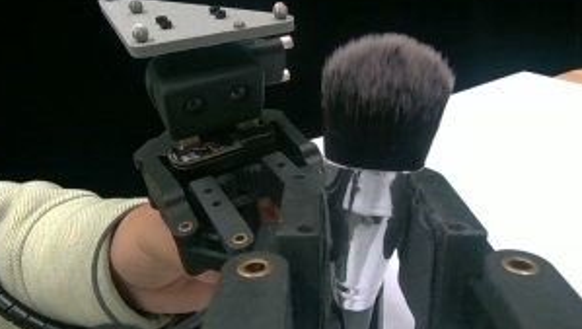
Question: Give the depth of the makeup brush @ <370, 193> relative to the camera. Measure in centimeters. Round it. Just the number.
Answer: 9

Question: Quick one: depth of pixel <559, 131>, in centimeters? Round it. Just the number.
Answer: 40

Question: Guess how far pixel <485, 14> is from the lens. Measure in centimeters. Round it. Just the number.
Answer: 108

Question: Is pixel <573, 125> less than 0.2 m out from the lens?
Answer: no

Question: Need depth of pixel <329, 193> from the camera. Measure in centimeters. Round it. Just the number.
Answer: 9

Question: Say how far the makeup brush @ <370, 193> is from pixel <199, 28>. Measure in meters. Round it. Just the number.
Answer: 0.12

